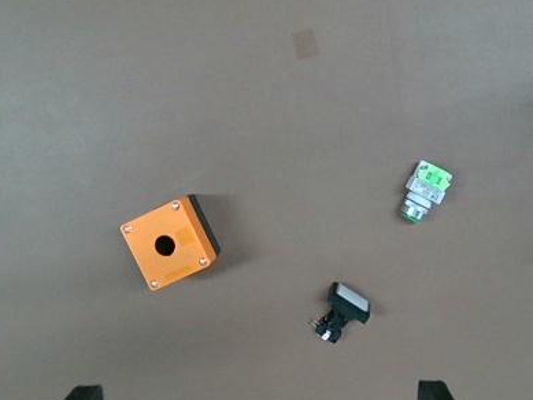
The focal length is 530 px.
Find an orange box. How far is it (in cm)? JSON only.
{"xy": [173, 243], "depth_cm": 55.8}
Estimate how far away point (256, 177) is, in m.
0.602
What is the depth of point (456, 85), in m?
0.582
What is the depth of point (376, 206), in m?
0.600
